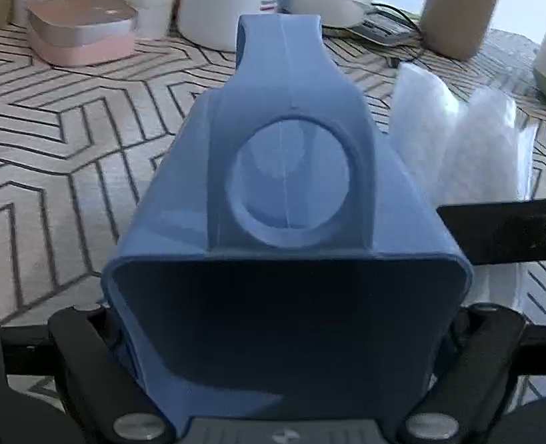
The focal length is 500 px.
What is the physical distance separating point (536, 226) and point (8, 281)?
6.44 inches

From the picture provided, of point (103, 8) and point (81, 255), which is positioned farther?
point (103, 8)

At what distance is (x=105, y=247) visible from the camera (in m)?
0.179

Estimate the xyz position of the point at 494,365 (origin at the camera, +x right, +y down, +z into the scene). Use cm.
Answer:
(3.7, 2.5, 7.7)

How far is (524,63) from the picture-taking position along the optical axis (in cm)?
54.3

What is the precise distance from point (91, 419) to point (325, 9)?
1.320 feet

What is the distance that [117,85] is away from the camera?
0.907 ft

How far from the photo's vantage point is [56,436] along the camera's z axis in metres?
0.059

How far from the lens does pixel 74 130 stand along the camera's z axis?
0.762 feet

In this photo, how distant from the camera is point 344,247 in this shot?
81 millimetres

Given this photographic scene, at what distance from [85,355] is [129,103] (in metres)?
0.207

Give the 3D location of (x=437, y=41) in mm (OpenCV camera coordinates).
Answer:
(169, -182, 467)

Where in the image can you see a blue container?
(288,235)

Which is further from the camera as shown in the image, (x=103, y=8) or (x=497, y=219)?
(x=103, y=8)

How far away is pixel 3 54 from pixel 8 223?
168mm

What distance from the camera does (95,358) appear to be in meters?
0.081

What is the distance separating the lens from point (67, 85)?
26.5cm

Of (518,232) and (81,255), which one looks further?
(81,255)
